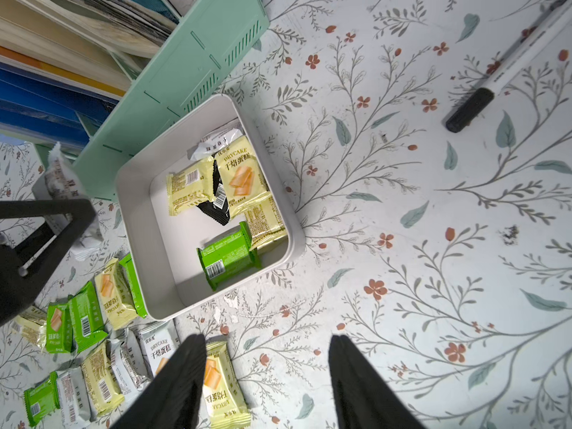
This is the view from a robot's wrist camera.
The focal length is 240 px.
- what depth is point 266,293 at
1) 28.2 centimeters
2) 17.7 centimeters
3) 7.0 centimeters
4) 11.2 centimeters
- 1
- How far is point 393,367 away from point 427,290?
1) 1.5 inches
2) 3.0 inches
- 2
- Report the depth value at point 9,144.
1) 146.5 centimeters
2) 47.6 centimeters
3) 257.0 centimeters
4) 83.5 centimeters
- 2
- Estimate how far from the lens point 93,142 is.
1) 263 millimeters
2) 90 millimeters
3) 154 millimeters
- 1
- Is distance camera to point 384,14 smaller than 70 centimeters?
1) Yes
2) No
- 1
